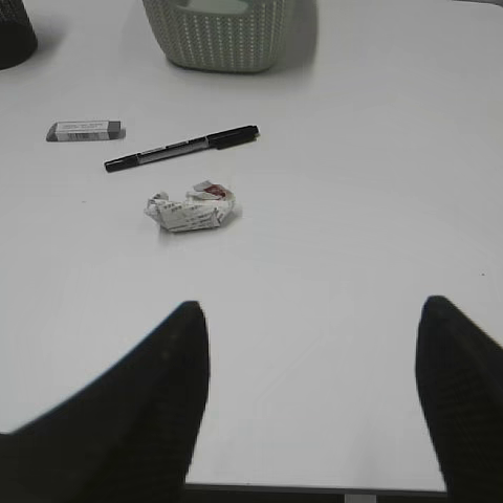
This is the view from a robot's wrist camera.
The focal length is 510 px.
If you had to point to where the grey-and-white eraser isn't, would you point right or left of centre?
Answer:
right
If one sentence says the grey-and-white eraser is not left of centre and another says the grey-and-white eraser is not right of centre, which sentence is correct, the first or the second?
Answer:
the second
